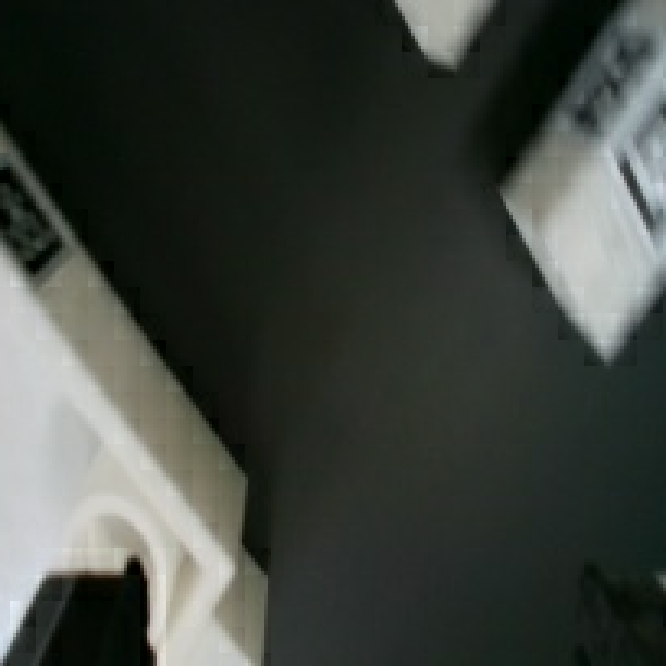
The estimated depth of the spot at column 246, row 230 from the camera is 6.4 inches.
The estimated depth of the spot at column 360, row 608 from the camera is 7.5 inches.
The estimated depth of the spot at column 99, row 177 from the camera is 6.2 inches.
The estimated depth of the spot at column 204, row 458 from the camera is 6.4 inches.
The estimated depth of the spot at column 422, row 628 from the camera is 7.7 inches.
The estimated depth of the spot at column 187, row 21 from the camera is 5.9 inches.
